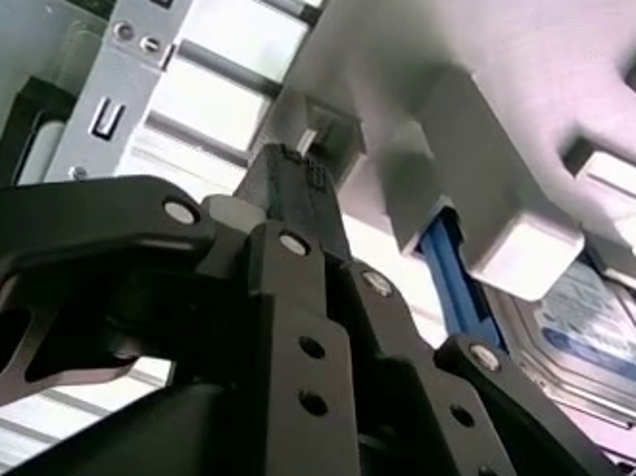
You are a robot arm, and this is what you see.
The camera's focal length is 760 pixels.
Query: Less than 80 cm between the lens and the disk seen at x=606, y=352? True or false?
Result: true
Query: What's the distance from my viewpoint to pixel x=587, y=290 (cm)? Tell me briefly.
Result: Maybe 35.6 cm.
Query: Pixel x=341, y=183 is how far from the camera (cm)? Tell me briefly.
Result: Around 34.5 cm.
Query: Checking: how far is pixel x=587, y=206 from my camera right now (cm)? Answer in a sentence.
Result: That's 40.3 cm.
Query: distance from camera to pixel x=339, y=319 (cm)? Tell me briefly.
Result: Maybe 12.2 cm.
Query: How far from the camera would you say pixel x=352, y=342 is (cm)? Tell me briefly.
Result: Looks like 11.5 cm.
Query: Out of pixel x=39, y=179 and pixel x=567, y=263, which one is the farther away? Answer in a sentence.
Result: Pixel x=567, y=263, it's more distant.
